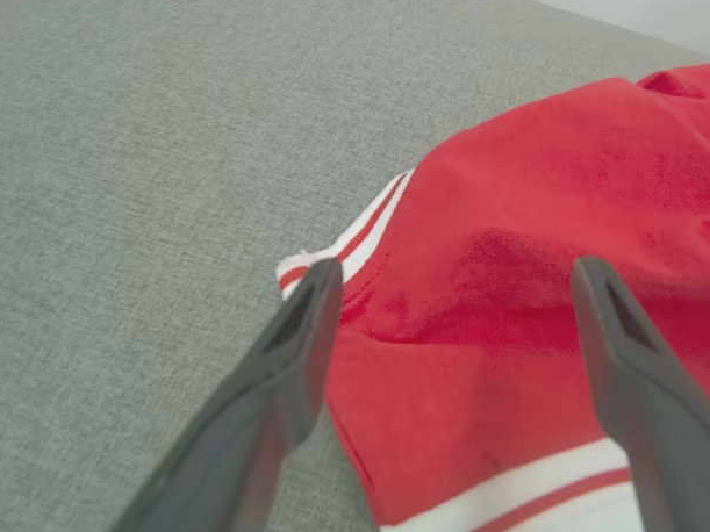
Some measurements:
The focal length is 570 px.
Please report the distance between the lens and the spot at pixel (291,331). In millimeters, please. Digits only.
93
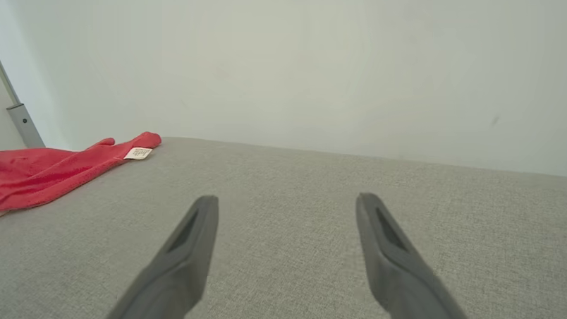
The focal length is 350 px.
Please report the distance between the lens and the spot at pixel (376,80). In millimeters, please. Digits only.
516
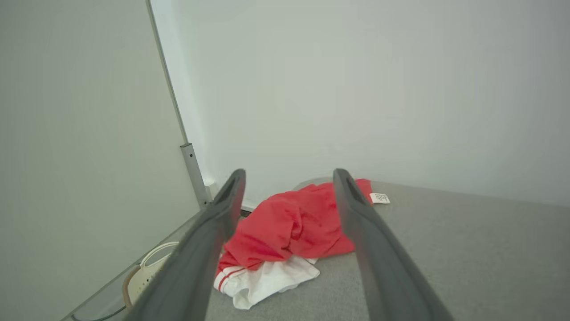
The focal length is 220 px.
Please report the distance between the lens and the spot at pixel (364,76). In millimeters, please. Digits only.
549
